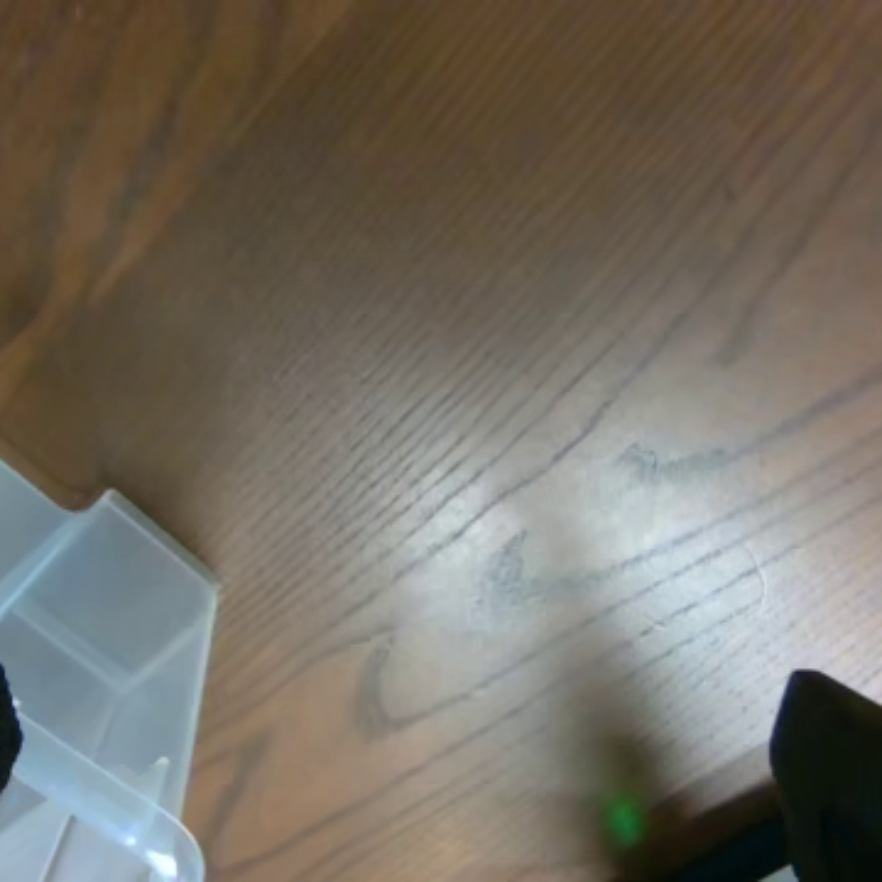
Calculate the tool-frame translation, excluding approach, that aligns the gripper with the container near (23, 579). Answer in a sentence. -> It's 15.4 centimetres to the left and 12.3 centimetres down in the gripper's frame.
